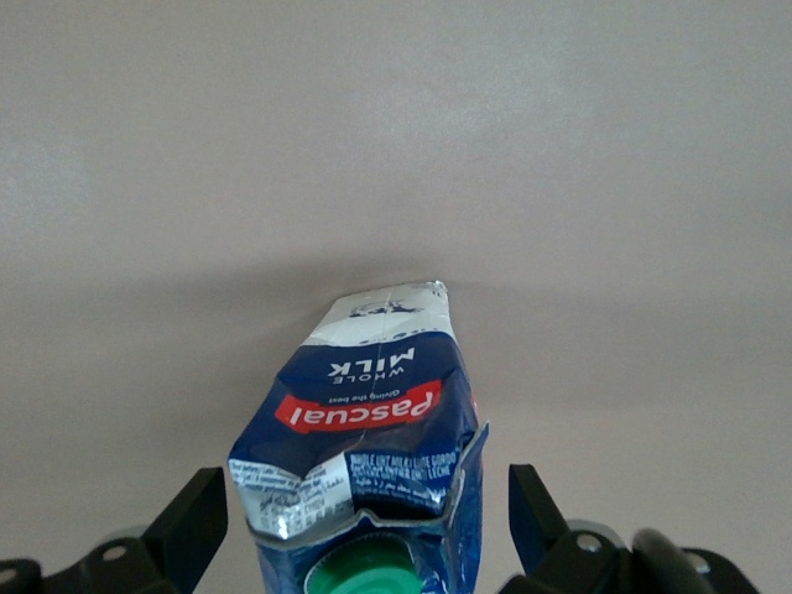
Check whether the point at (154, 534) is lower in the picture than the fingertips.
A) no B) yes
B
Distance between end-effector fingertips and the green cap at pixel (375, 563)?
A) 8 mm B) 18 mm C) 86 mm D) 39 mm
D
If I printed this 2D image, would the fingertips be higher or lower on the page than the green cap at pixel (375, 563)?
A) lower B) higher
B
